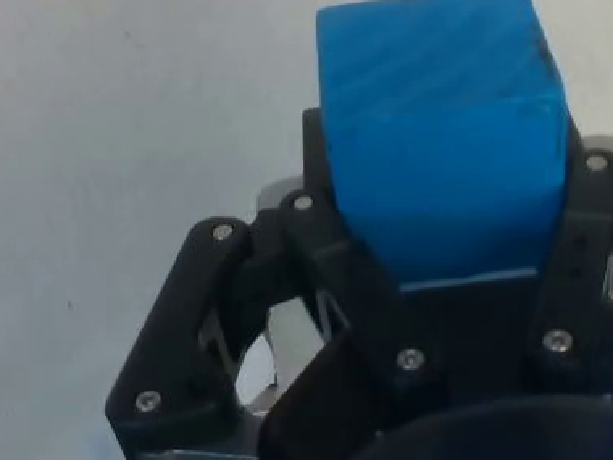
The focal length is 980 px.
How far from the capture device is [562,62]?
464mm

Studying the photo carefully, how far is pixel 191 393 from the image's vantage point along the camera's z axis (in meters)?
0.151

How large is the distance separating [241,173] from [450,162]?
32.7 centimetres

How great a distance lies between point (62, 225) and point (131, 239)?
35 millimetres

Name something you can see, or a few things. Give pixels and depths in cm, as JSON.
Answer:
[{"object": "blue cube", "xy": [442, 134], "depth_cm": 16.5}]

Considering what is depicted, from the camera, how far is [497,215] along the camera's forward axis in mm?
173

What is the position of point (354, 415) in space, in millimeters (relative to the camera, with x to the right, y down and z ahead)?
(7, 26, 137)

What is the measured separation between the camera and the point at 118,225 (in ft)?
1.655

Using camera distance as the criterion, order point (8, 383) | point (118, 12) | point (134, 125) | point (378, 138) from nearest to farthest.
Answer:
point (378, 138)
point (118, 12)
point (134, 125)
point (8, 383)

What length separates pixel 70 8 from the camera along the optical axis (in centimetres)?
43.3

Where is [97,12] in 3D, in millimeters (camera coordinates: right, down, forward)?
(-91, -94, 435)

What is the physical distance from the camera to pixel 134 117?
1.531ft

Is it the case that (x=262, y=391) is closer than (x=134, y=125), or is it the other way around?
(x=134, y=125)

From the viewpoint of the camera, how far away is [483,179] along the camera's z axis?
0.170m

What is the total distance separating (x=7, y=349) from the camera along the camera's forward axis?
0.553 metres

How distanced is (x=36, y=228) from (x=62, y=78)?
0.088 meters

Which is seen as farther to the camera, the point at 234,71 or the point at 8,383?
the point at 8,383

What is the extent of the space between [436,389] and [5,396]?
1.603 feet
